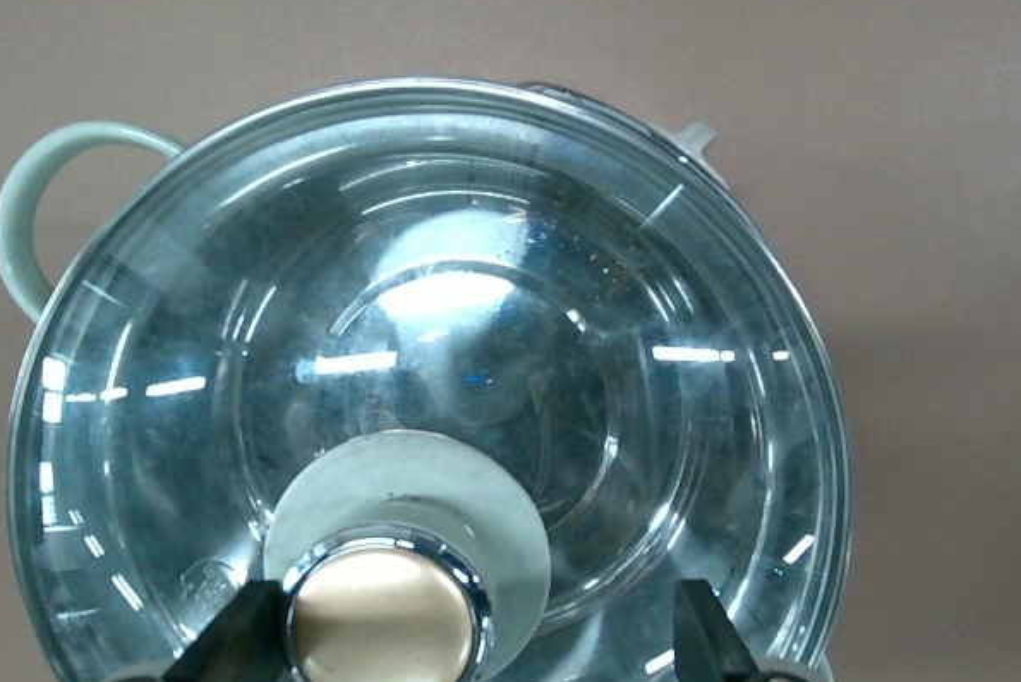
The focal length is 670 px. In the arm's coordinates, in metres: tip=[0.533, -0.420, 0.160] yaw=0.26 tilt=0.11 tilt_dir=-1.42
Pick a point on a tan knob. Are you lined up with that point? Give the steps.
Tan knob: at (383, 627)
Going straight down, the gripper lands at: (480, 594)
Gap right in the picture ≈ -0.017 m
Gap up in the picture ≈ 0.011 m, ignoring height (the point only appears below the landing spot because of the viewpoint)
Picture right, in the arm's axes = (cos(yaw), sin(yaw)) = (cos(0.26), sin(0.26)) = (0.966, 0.257)
Picture up, in the arm's axes = (-sin(yaw), cos(yaw)) = (-0.257, 0.966)
Move = gap right × picture right + gap up × picture up = -0.017 × (0.966, 0.257) + 0.011 × (-0.257, 0.966) = (-0.019, 0.006) m
New position = tip + move = (0.533, -0.420) + (-0.019, 0.006) = (0.514, -0.414) m
Distance to move = √((-0.019)² + 0.006²) = 0.01992 m
Lined up (within 0.02 m)? 0.01992 < 0.02, so yes
